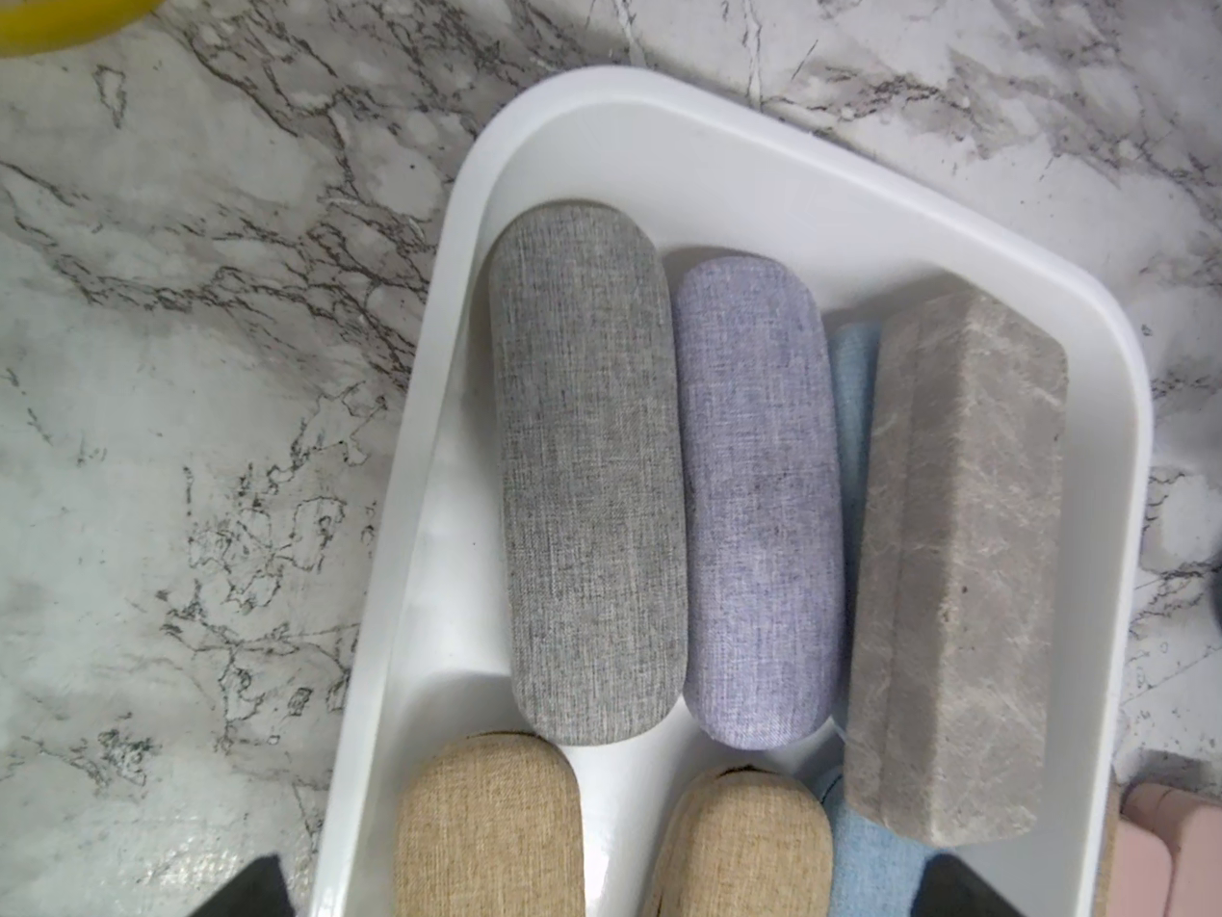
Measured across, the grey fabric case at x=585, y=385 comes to 5.6 cm.
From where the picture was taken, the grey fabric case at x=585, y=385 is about 19.2 cm away.
